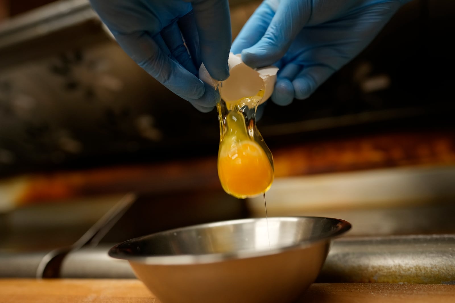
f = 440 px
Between the raw egg located at (243, 129) and the cracked eggshell located at (242, 80), who has larger size in reality? raw egg
Measure how far the cracked eggshell located at (242, 80) and the raw egg located at (243, 129) are from each other. Measure in inches. 1.6
